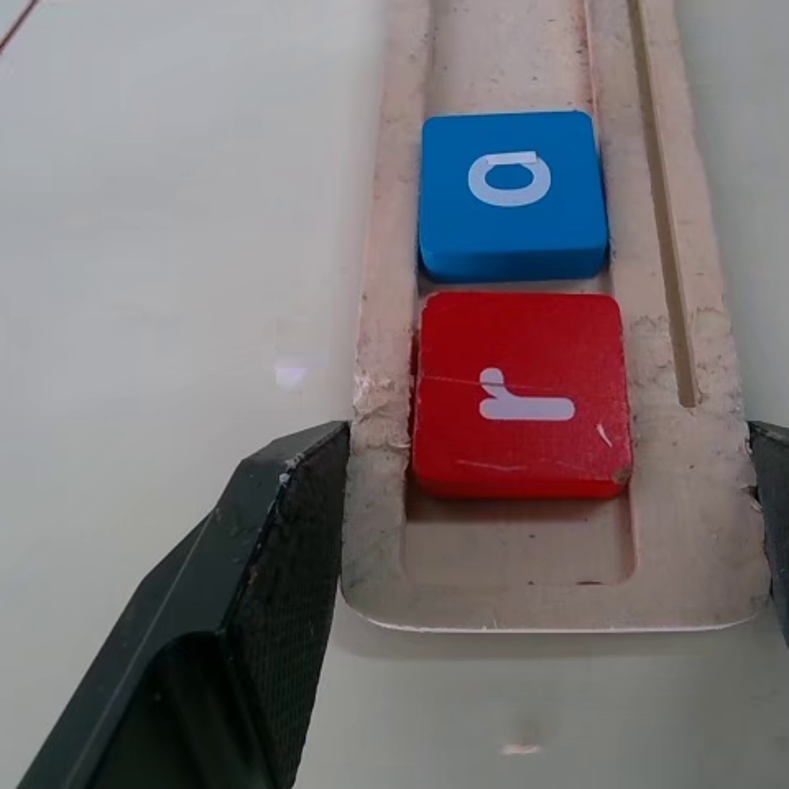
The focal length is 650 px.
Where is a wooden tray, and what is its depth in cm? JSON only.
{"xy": [663, 558], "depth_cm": 9.1}
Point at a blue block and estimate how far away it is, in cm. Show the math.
Position in the image: (513, 209)
Opposite edges: (421, 200), (602, 193)
Span in pixels = √((602 - 421)² + (200 - 193)²) = 181 px
True span ≈ 3.1 cm
Depth = focal length · true span / span in pixels = 650 · 3.1 / 181 = 11.1 cm
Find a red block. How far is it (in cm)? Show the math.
Position in the image: (521, 410)
Opposite edges: (416, 395), (625, 395)
Span in pixels = 625 - 416 = 209 px
True span ≈ 3.0 cm
Depth = focal length · true span / span in pixels = 650 · 3.0 / 209 = 9.3 cm
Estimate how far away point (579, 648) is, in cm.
8.6
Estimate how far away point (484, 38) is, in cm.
13.4
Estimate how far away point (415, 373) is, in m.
0.10
